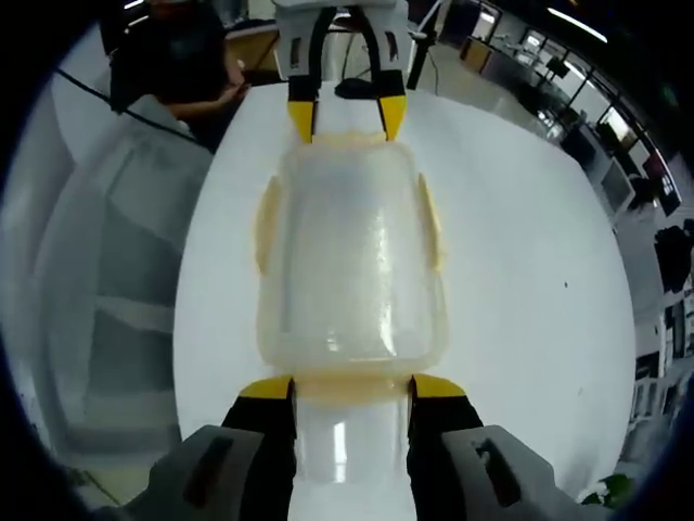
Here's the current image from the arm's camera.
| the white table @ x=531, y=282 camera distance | 26.5 cm. |
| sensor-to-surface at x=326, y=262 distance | 18.9 cm. |
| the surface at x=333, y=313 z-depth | 17.6 cm. |
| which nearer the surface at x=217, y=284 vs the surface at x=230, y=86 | The surface at x=217, y=284. |
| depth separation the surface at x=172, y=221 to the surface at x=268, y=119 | 8.9 cm. |
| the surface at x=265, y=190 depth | 26.9 cm. |
